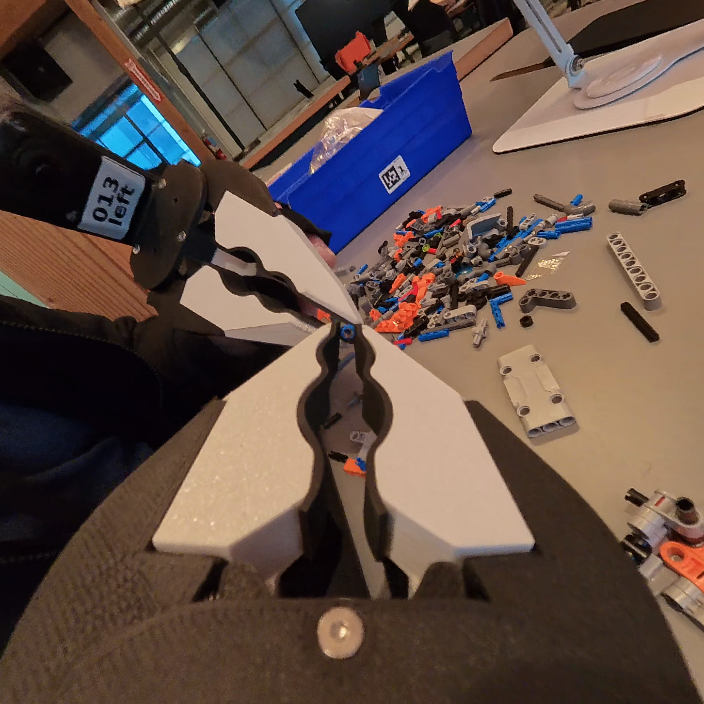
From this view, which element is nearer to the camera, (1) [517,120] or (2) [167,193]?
(2) [167,193]

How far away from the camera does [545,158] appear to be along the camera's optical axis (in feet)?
1.289

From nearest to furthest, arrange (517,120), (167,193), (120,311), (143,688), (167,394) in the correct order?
1. (143,688)
2. (167,193)
3. (167,394)
4. (517,120)
5. (120,311)

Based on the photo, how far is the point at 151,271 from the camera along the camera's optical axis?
219 millimetres

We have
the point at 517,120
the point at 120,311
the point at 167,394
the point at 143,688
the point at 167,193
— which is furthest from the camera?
the point at 120,311

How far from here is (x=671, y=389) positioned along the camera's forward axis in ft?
0.580

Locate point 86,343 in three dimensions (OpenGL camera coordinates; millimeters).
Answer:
(-214, 7, -310)

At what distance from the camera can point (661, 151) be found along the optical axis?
0.296m

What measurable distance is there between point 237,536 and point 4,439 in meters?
0.295

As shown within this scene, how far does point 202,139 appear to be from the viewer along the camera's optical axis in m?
4.751

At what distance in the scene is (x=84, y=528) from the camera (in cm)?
6.4

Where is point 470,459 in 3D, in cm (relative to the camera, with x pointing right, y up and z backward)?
(2.4, -2.2, -7.9)

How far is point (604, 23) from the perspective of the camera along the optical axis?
555 mm

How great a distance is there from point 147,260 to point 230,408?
17.2 centimetres

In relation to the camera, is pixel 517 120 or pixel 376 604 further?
pixel 517 120

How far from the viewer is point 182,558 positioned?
0.197 ft

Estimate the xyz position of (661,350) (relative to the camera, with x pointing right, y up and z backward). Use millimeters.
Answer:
(149, 0, -192)

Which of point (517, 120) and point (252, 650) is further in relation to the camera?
point (517, 120)

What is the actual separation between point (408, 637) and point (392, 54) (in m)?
4.704

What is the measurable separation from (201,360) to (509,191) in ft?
1.132

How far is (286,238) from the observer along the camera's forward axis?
17.5 cm

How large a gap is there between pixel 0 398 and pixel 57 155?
19.7 cm

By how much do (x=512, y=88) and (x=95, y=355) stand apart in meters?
0.662
